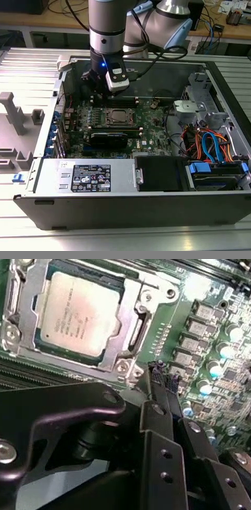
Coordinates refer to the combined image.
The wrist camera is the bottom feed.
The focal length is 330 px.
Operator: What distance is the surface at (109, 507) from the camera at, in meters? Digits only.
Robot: 0.077
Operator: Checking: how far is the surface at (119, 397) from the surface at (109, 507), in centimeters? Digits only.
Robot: 4.8
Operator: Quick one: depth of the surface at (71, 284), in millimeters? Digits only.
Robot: 180
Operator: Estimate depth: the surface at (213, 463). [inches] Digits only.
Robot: 3.9
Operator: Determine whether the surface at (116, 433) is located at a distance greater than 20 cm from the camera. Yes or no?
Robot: no
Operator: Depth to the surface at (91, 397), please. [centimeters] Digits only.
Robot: 10.8
